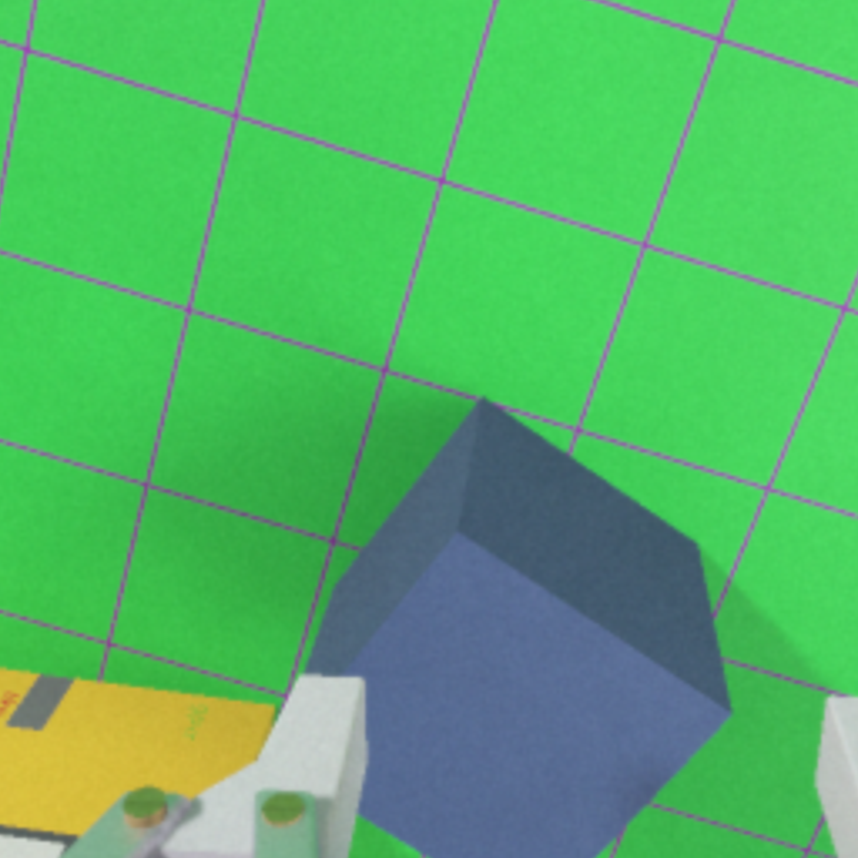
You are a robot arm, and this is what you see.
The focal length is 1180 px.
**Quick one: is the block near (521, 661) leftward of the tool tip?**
Yes.

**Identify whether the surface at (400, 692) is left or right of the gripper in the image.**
left

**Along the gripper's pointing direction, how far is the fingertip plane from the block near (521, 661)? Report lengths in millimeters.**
48

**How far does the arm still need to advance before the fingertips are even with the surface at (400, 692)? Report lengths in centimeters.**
4.8

